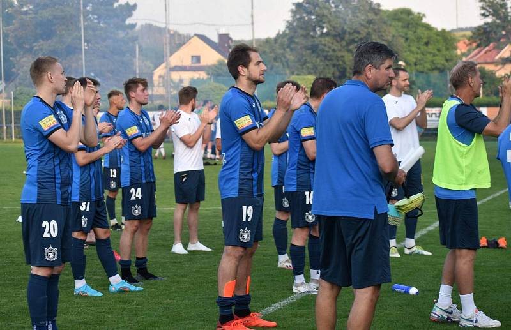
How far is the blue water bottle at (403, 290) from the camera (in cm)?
788.3
